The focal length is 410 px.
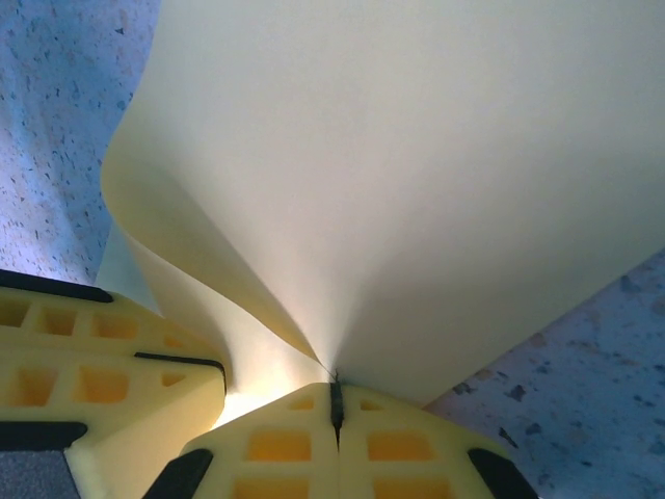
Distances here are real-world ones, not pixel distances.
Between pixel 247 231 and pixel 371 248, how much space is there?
0.103 ft

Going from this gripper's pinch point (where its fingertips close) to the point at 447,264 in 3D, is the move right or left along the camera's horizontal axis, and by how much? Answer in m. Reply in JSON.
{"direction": "right", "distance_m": 0.018}

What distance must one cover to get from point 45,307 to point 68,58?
6.7 centimetres

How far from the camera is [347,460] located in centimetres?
6.0

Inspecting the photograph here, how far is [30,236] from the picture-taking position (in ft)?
0.540

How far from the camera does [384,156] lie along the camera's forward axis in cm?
6.8

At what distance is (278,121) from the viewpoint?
0.077m

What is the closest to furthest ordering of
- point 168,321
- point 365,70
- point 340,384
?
1. point 365,70
2. point 340,384
3. point 168,321

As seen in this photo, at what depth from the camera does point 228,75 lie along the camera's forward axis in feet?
0.263

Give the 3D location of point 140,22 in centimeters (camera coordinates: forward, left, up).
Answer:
(8.9, 4.3, 5.1)

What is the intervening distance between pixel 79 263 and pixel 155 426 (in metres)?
0.090

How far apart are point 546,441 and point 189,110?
9.5cm

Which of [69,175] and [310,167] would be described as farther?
[69,175]

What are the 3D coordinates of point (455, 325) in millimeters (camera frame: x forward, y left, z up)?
(71, -21, -13)

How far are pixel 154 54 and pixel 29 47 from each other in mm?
58

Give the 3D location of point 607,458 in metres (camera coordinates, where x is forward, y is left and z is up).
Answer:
(0.064, -0.043, -0.033)

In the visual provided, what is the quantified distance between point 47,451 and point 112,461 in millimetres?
12

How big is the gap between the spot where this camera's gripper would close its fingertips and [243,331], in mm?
31

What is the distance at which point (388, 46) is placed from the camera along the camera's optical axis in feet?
0.201

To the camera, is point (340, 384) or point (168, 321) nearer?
point (340, 384)

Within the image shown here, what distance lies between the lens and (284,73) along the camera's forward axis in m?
0.073

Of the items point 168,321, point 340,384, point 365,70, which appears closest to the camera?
point 365,70

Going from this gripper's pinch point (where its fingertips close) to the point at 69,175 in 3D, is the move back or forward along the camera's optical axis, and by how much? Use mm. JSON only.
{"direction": "forward", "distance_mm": 37}

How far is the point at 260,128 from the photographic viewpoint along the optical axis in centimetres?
8.0

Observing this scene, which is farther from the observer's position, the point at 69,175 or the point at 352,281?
the point at 69,175

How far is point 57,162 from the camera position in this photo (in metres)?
0.131

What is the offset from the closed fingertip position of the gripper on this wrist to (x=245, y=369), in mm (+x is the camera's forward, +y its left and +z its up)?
(15, 25, 4)
